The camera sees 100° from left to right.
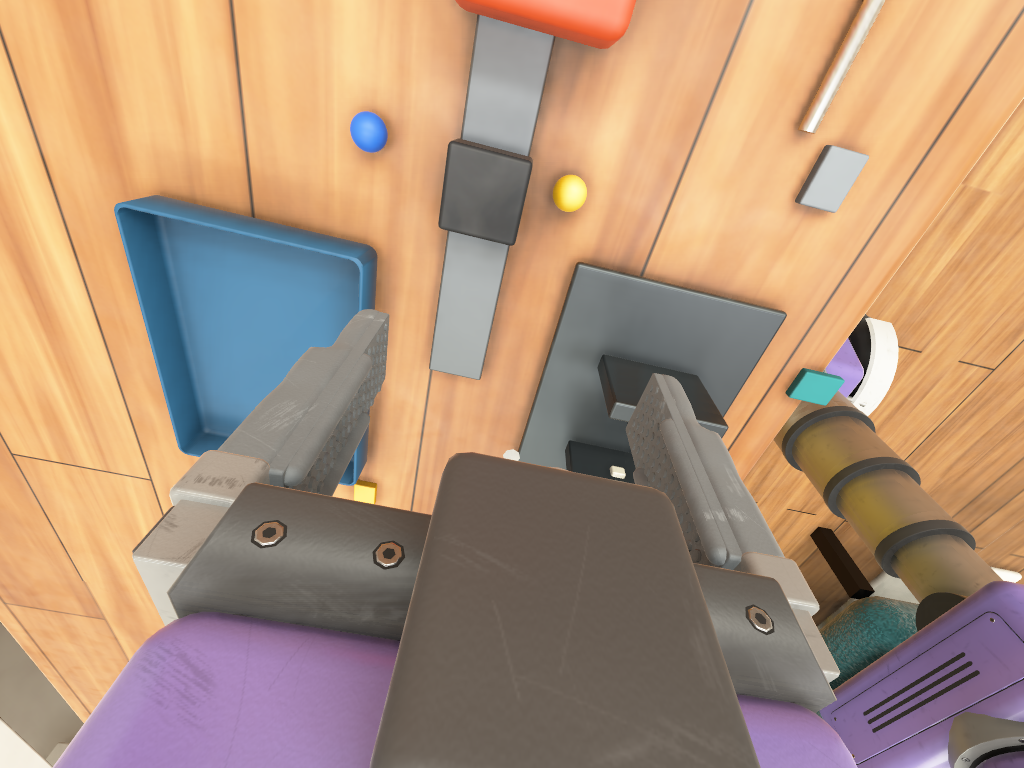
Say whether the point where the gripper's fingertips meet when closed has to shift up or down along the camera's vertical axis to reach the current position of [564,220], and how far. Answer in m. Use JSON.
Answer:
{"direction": "up", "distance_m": 0.109}

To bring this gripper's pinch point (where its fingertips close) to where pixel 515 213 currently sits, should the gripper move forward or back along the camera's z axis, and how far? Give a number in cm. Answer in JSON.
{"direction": "forward", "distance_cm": 10.2}

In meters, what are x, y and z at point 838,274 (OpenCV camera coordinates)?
(0.233, -0.078, 0.304)

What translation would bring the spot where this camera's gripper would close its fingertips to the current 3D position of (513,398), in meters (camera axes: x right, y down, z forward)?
(0.000, 0.016, 0.218)

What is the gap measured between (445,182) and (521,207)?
0.05 m

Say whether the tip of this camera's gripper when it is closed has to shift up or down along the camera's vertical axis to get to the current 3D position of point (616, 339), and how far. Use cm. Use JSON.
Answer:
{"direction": "up", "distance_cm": 3.1}

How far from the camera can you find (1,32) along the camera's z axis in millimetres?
253

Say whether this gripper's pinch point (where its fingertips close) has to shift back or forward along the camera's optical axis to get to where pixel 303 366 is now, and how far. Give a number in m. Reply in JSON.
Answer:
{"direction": "back", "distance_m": 0.047}

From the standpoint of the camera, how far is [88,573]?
56.2 centimetres

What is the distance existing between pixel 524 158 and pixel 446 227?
0.06 metres

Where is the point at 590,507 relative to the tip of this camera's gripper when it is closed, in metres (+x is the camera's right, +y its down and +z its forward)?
(0.008, 0.018, -0.106)

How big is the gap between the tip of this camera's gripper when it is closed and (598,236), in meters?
0.18

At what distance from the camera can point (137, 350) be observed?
36.9 centimetres

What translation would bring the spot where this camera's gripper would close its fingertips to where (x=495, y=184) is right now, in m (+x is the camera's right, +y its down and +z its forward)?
(-0.011, -0.114, 0.093)

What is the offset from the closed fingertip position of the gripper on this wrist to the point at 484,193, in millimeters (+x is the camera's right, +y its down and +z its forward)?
(-18, -110, 96)

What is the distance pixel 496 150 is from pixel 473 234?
0.161ft

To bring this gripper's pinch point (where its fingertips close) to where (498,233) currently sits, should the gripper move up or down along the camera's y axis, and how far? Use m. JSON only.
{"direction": "up", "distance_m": 0.091}

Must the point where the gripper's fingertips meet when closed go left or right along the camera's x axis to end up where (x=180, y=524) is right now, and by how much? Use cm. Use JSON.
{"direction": "left", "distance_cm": 5.7}

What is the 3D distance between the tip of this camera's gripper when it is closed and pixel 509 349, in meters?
0.19

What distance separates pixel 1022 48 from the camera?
233 millimetres
